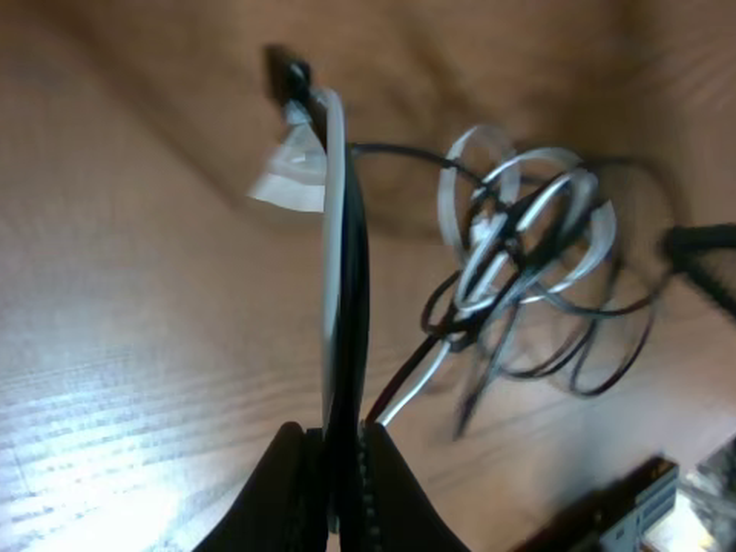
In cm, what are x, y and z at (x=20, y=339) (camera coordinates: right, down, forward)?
(-13.7, 2.5, 18.6)

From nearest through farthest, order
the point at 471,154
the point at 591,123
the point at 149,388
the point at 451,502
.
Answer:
the point at 149,388 < the point at 471,154 < the point at 451,502 < the point at 591,123

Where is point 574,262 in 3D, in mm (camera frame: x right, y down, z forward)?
(168, -11, 420)

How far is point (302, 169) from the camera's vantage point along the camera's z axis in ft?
0.823

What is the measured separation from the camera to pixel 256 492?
66 mm

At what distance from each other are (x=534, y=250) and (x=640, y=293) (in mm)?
192

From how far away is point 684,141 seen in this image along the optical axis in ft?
1.657

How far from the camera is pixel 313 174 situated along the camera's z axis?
0.837 feet

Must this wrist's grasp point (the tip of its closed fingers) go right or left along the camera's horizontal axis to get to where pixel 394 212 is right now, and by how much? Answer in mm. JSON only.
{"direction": "right", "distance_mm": 23}

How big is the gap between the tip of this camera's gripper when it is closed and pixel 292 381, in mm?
179

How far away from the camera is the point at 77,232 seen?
192mm

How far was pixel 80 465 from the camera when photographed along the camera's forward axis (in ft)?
0.683

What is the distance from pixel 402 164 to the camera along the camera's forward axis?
29.1 centimetres

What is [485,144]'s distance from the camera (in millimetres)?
331

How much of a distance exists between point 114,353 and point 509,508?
1.162 ft

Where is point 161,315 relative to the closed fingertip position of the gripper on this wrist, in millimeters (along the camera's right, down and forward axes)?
(-86, -16, 124)

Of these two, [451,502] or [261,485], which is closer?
[261,485]

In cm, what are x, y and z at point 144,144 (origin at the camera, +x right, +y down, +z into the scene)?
(-9.4, -5.5, 20.3)

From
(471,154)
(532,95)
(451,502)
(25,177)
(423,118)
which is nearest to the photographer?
(25,177)

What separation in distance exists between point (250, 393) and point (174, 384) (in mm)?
42

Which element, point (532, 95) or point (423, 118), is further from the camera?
point (532, 95)

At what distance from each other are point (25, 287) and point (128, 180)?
0.058 meters

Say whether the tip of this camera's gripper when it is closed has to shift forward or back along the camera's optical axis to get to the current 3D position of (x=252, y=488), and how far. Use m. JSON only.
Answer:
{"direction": "back", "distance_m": 0.028}

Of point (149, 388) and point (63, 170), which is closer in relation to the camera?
point (63, 170)

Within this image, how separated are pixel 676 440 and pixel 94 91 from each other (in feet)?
2.329

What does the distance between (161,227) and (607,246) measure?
0.381 meters

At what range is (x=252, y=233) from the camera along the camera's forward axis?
0.788 ft
